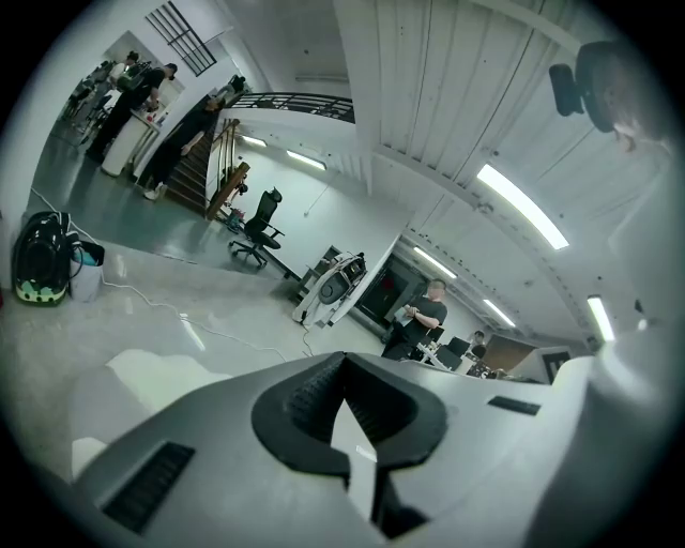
Input: which of the surface at <434, 340> and the surface at <407, 232> does the camera see from farther away
Use a full sentence.
Output: Of the surface at <434, 340> and the surface at <407, 232>, the one farther from the camera is the surface at <407, 232>.
Input: The surface at <393, 276> to the surface at <334, 206>, how far? Use a full sentence.
Output: Measured in 3D, the distance from the surface at <393, 276> to the surface at <334, 206> is 376 cm.
Input: Is the surface at <334, 206> at a shallower depth than the surface at <277, 285>? True or false?
Output: False
Input: Please give distance of the surface at <434, 340> from the surface at <277, 285>. Use a full sentence.
Output: Going straight from the surface at <434, 340> to the surface at <277, 285> covers 350 cm.
